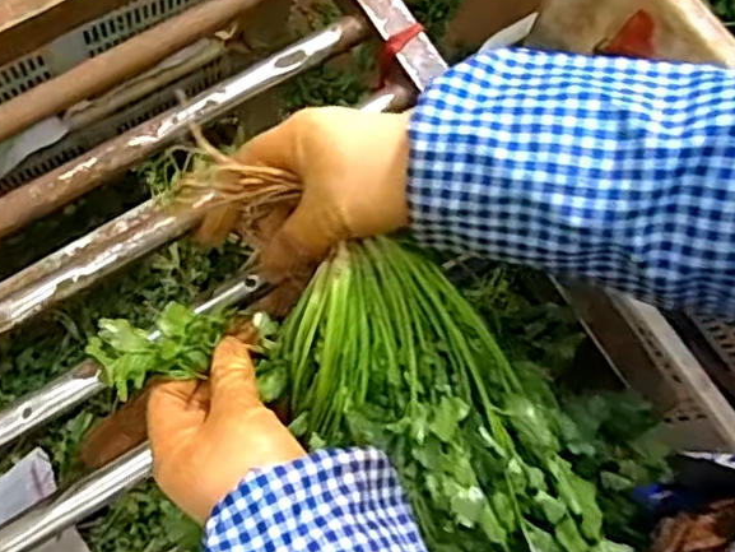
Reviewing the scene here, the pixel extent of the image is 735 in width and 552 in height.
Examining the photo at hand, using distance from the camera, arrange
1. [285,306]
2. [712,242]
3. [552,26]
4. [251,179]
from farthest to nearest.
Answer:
[552,26] → [285,306] → [251,179] → [712,242]

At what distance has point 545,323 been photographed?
490mm

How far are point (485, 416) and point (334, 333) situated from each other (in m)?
0.09

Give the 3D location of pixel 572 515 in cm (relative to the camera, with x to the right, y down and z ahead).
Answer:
(9.7, 11.5, 41.0)

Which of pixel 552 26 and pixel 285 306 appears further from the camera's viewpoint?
pixel 552 26

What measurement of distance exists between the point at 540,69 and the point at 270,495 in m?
0.24

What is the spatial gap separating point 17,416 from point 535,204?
12.39 inches

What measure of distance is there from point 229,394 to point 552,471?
165 mm

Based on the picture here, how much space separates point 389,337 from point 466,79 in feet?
0.46

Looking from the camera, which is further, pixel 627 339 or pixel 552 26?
pixel 552 26

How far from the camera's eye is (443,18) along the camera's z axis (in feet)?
4.88

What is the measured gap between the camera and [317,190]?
0.41 metres

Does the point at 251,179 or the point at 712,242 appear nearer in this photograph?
the point at 712,242

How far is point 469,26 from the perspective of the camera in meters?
1.53

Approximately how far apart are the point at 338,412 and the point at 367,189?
0.391ft

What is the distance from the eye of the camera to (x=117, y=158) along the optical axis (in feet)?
1.64

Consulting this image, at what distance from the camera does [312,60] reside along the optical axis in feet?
1.75

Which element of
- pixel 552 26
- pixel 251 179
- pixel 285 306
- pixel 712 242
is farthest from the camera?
pixel 552 26

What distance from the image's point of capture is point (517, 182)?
376mm

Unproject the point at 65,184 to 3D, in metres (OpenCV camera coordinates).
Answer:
(-0.194, -0.059, 0.490)

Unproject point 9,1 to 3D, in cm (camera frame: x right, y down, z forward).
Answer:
(-24.1, -18.4, 50.3)

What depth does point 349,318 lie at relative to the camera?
42.6cm

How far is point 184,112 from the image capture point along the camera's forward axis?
50.8cm
